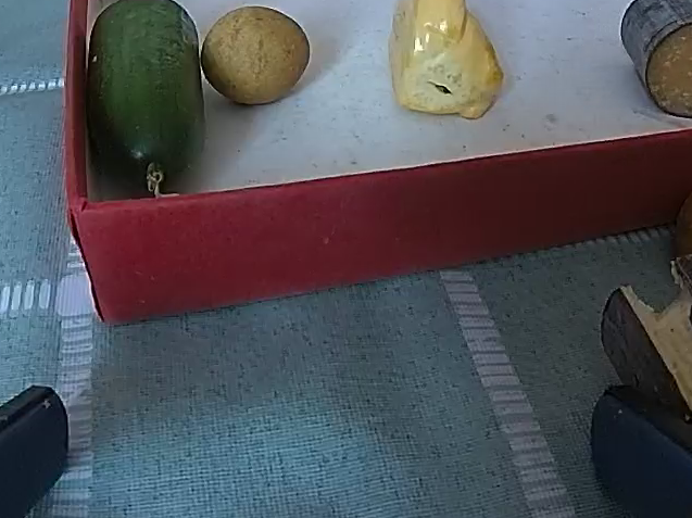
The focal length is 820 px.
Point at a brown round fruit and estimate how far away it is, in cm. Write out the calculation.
Location: (254, 57)
Edge pixels: (218, 91), (292, 18)
Size in the image = sqrt((292 - 218)^2 + (91 - 18)^2) = 104 px
Real size: about 3.1 cm
Depth = focal length * real size / size in the image = 820 * 3.1 / 104 = 24.4 cm
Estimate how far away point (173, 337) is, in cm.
17.7
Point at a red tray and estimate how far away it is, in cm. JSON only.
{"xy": [450, 230], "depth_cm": 18.4}
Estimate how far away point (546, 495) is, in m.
0.145
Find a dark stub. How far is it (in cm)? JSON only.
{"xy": [683, 51], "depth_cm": 23.4}
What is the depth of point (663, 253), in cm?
19.8
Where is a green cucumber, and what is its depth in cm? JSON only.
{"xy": [146, 89], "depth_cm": 20.1}
